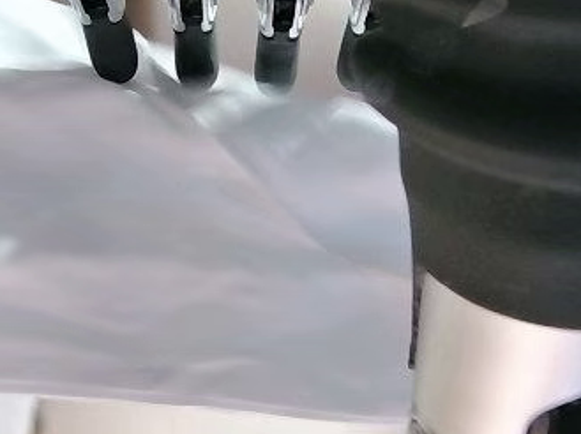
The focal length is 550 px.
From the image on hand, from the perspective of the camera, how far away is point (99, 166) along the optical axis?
11.2cm

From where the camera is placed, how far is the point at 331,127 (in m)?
0.115

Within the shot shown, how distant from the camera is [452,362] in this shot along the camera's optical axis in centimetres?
7.1

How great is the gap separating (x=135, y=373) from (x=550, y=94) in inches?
3.83

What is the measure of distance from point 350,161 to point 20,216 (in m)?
0.069

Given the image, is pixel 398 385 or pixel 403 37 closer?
pixel 403 37

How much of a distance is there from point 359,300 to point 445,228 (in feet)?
0.186

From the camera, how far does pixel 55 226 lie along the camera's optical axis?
111mm

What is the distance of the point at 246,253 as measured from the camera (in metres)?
0.116

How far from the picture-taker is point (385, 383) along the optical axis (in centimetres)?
16.6

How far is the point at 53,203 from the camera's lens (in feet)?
0.364

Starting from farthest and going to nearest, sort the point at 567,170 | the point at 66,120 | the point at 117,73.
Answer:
the point at 117,73 > the point at 66,120 > the point at 567,170

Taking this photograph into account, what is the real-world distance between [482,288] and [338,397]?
6.4 cm

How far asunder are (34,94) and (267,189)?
0.053 meters

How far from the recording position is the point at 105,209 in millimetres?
112

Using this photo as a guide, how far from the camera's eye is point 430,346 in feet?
0.242

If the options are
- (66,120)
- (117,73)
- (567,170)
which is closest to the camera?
(567,170)

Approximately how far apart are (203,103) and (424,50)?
0.068 m

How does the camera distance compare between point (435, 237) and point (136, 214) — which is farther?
point (136, 214)

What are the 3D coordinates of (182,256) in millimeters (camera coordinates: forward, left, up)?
(115, 22, -9)

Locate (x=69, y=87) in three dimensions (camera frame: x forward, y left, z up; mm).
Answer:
(112, 46, 27)

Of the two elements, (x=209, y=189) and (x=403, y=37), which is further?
(x=209, y=189)

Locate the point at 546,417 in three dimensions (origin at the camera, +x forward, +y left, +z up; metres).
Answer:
(0.070, -0.030, -0.024)
